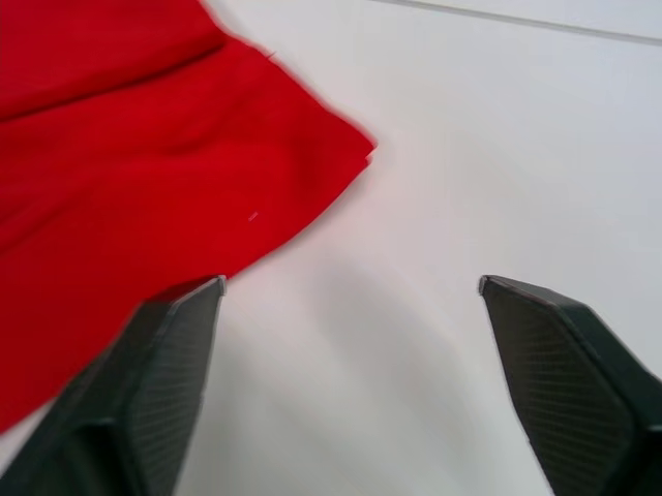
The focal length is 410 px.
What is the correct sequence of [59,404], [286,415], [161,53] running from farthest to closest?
[161,53]
[286,415]
[59,404]

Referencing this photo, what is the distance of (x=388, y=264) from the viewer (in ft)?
0.48

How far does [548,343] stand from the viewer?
0.238 feet

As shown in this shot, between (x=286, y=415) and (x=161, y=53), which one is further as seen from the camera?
(x=161, y=53)

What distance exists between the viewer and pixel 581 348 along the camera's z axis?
0.06m

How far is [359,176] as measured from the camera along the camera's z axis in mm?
162

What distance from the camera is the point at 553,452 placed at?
0.234 ft

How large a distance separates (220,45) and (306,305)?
12.2 centimetres

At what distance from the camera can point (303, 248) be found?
149 mm

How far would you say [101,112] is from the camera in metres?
0.16

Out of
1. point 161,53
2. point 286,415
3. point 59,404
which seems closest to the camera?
point 59,404

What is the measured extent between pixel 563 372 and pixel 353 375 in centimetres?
7.1

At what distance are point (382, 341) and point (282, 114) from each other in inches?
3.94

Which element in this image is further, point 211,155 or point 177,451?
point 211,155

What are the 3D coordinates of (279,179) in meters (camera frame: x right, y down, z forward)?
(-0.020, -0.025, 0.156)

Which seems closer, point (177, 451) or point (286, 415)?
point (177, 451)

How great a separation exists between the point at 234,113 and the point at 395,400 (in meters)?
0.12

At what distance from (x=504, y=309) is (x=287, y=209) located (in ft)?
0.29

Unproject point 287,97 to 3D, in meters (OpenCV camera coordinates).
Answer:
(-0.019, -0.063, 0.172)

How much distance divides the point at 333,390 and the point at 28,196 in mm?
120

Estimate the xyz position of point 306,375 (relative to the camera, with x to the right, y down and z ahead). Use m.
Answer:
(-0.008, 0.042, 0.129)

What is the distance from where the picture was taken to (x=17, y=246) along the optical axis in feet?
0.42

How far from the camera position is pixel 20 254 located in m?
0.13
